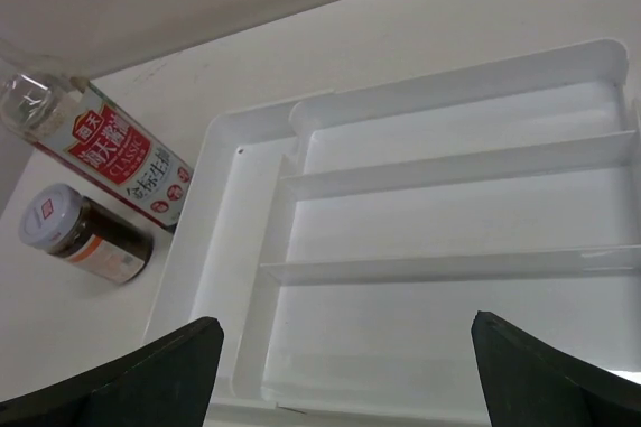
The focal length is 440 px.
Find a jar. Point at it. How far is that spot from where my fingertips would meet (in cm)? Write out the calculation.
Where the fingertips would meet: pixel (345, 324), depth ≈ 14.9 cm
Jar: pixel (65, 224), depth ≈ 36.9 cm
Ahead = object depth - fingertip depth = 36.9 - 14.9 = 22.0 cm
Right of the fingertips ≈ -24.5 cm
Down from the fingertips ≈ -5.5 cm
Distance = √(ahead² + right² + down²) = √(22.0² + (-24.5)² + (-5.5)²) = 33.4 cm
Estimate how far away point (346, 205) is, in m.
0.371
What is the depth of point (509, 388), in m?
0.113
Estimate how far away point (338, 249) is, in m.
0.356
